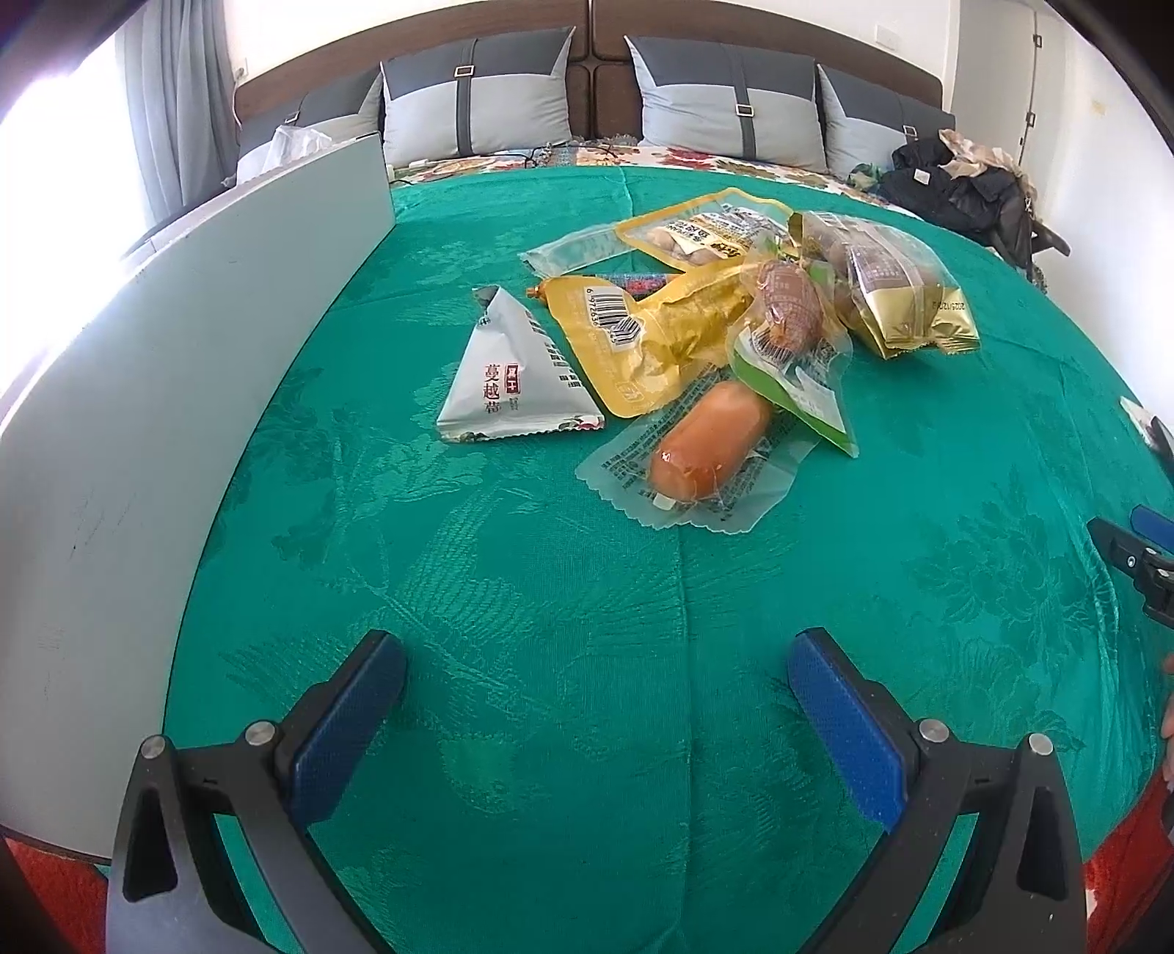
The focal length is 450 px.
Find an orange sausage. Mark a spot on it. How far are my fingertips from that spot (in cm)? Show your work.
Where the fingertips would meet: pixel (592, 621), depth ≈ 13.1 cm
Orange sausage: pixel (709, 441), depth ≈ 13.5 cm
Forward = object depth - fingertip depth = 13.5 - 13.1 = 0.4 cm
Right of the fingertips ≈ 3.6 cm
Down from the fingertips ≈ -5.4 cm
Total distance = sqrt(forward^2 + right^2 + down^2) = sqrt(0.4^2 + 3.6^2 + (-5.4)^2) = 6.5 cm
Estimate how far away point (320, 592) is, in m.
0.12
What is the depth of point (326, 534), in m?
0.13
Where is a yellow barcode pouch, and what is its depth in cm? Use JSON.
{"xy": [646, 331], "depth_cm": 16.9}
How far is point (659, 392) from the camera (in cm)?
16.5
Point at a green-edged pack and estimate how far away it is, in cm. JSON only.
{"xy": [793, 331], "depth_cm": 15.8}
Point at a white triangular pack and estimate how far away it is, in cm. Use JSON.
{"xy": [511, 375], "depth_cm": 14.3}
